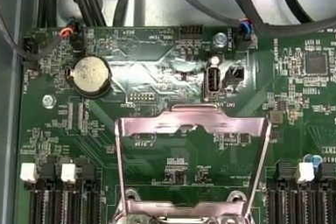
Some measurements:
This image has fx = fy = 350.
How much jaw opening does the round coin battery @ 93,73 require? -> 0.023 metres.
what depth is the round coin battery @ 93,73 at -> 0.187 metres.
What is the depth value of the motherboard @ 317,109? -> 0.185 metres.
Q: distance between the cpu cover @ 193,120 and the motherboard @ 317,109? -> 0.090 metres.
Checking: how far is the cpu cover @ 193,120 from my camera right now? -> 0.136 metres.
